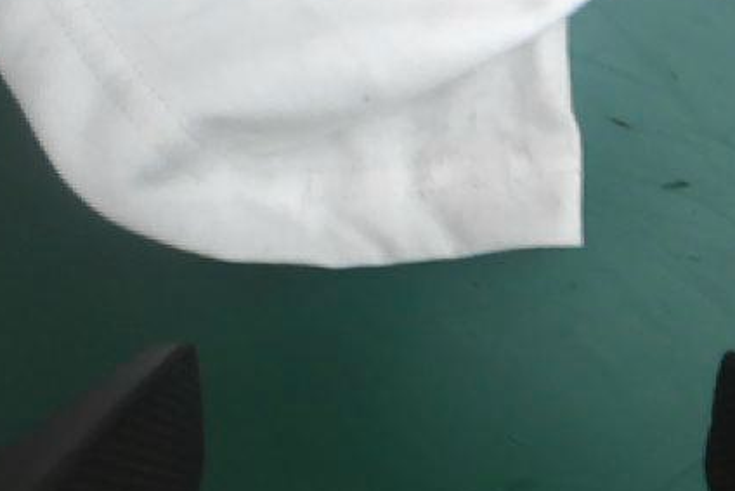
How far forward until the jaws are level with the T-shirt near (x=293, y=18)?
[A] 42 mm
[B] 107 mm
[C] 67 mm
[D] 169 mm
[C] 67 mm
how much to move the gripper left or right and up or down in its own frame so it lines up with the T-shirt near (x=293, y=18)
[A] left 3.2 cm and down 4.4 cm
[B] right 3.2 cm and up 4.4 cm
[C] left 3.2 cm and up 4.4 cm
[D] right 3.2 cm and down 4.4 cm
[C] left 3.2 cm and up 4.4 cm
